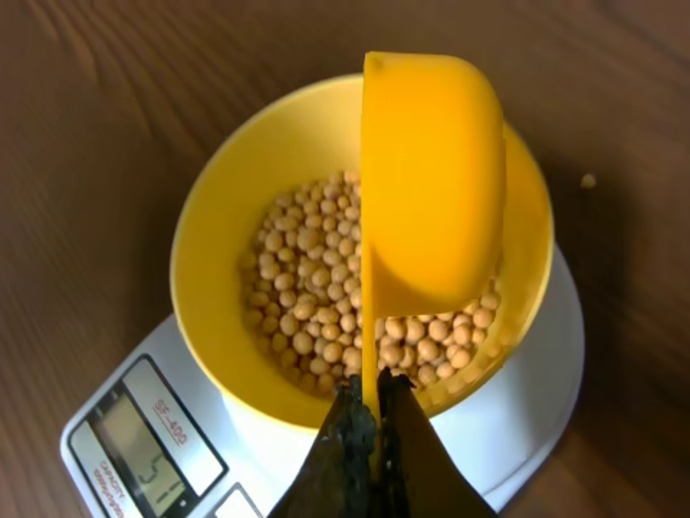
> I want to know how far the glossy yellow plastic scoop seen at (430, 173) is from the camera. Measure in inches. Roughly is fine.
3 in.
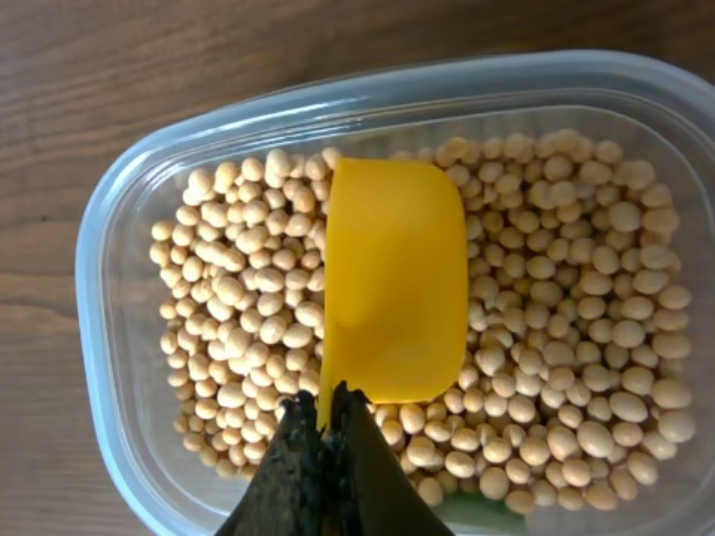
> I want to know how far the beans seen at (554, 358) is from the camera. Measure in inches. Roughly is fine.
5 in.
